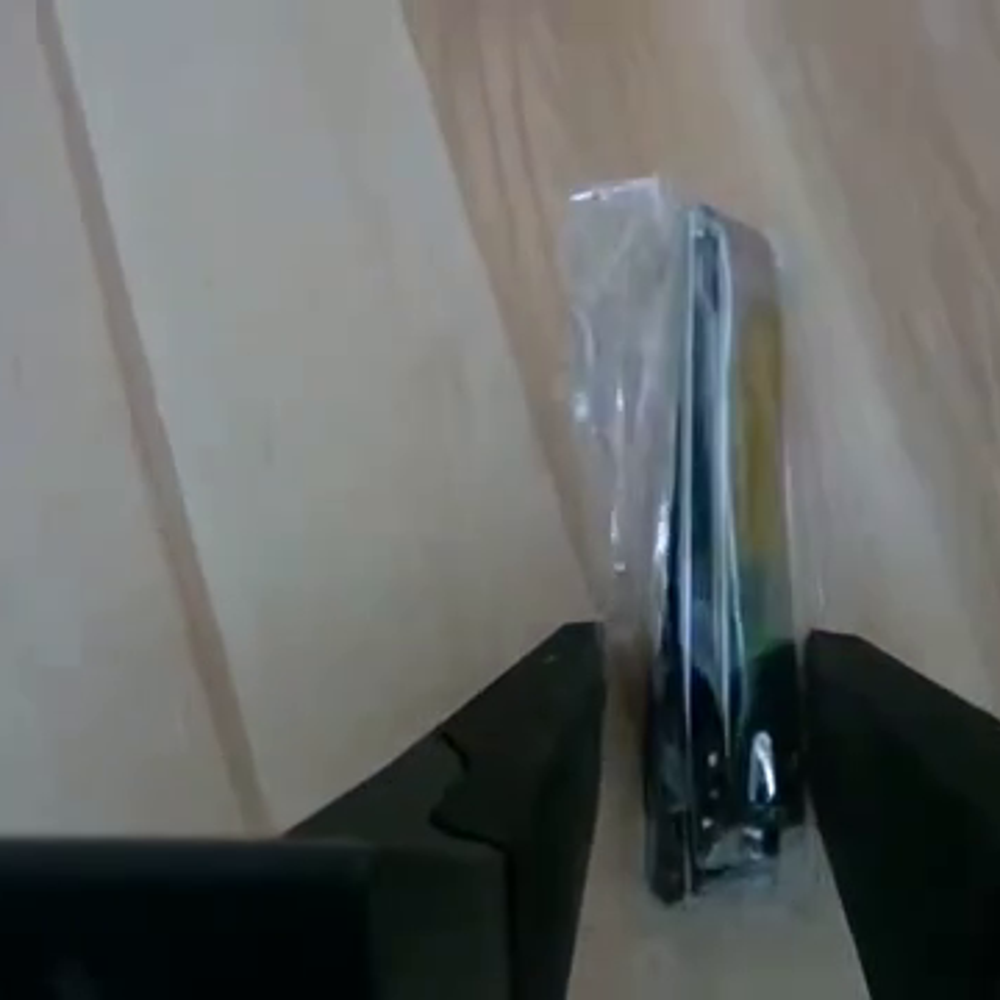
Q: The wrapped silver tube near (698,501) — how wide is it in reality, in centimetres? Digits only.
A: 2.0
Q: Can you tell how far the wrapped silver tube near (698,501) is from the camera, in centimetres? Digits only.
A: 9.4
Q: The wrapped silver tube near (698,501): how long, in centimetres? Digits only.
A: 7.4
